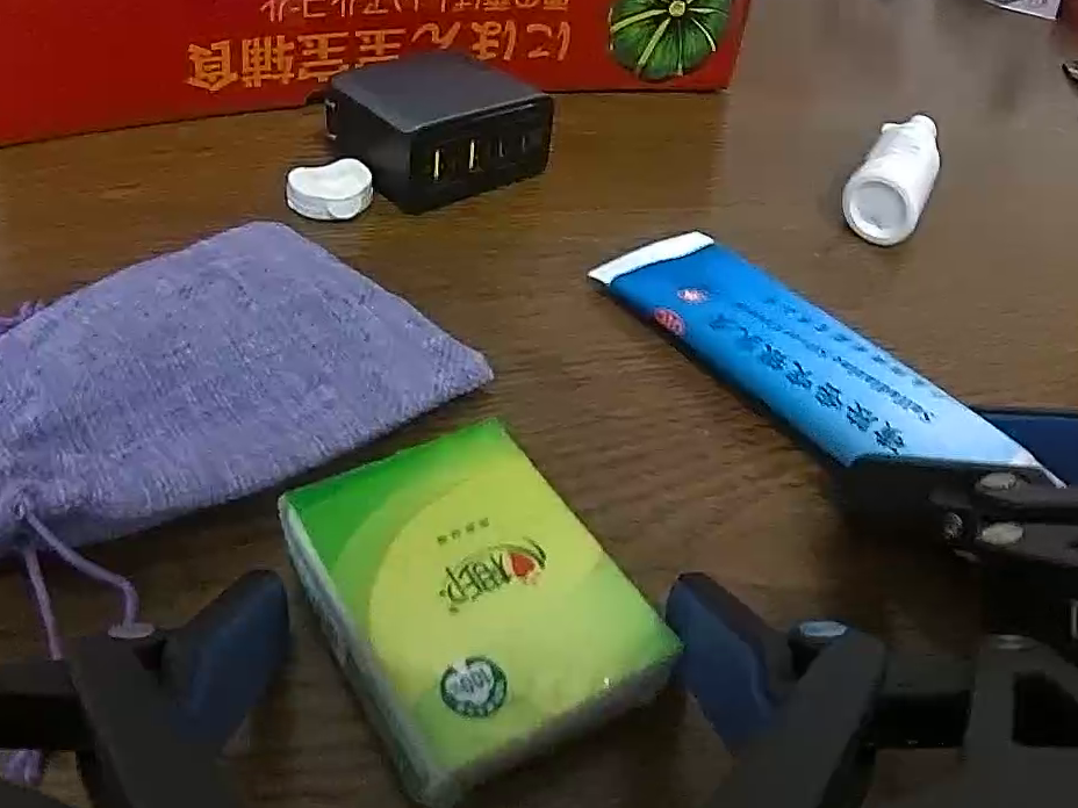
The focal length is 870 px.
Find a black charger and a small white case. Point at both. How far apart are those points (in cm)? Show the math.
Black charger: pixel (443, 124), depth: about 26.2 cm
Small white case: pixel (327, 190), depth: about 26.6 cm
Difference in the image plane: about 4.2 cm
Depth difference = 26.6 - 26.2 = 0.4 cm
Total distance = sqrt(difference in the image plane^2 + depth difference^2) = sqrt(4.2^2 + 0.4^2) = 4.2 cm
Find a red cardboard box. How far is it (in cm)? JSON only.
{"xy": [361, 43], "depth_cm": 31.5}
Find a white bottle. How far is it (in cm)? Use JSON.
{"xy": [892, 177], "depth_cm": 27.0}
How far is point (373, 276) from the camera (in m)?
0.249
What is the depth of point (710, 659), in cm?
12.5
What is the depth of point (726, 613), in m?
0.127
